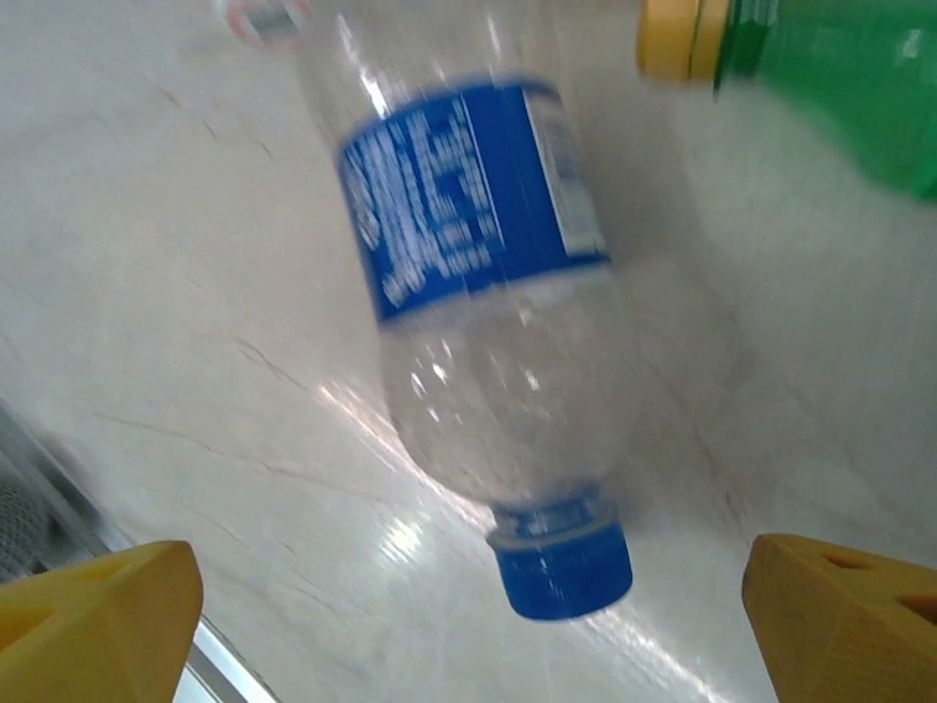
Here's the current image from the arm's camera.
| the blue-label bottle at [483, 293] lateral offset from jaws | 3 mm right |
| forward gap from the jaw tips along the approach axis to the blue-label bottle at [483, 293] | 38 mm |
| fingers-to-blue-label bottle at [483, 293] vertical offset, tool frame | 33 mm up |
